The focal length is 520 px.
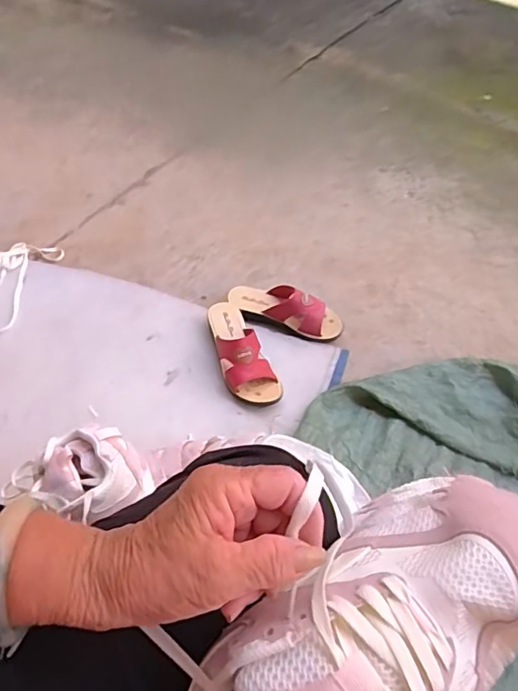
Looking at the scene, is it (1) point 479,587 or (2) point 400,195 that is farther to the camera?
(2) point 400,195

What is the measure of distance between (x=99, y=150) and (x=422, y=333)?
3.079 feet

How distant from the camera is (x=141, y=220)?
1.184 m

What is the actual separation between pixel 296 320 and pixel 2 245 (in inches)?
26.56

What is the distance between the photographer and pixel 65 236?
3.753 feet

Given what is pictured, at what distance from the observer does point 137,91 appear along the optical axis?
1512mm

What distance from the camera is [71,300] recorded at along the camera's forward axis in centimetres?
103.3

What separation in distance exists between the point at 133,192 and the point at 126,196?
2.0cm

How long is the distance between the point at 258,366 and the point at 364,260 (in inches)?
16.76

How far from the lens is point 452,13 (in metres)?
2.033

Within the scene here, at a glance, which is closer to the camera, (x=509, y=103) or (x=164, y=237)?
(x=164, y=237)

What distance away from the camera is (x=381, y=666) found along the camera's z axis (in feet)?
0.819

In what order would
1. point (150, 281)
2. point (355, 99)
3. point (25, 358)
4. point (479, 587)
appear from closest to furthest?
point (479, 587) < point (25, 358) < point (150, 281) < point (355, 99)

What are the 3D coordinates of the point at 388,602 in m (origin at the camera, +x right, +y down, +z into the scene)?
(0.067, 0.132, 0.266)

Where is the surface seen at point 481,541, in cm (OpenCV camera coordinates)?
(12.0, 10.6, 27.9)

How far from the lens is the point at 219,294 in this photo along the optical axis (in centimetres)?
106.3

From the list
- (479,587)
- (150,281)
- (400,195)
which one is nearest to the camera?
(479,587)

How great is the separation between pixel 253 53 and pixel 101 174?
2.653 ft

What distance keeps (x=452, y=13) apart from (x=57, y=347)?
2038mm

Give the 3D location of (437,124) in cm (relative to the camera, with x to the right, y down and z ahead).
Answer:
(53.0, -65.7, 153.2)

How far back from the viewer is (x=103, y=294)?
1.045 meters

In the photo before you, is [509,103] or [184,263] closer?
[184,263]

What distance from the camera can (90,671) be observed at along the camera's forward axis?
35.3cm
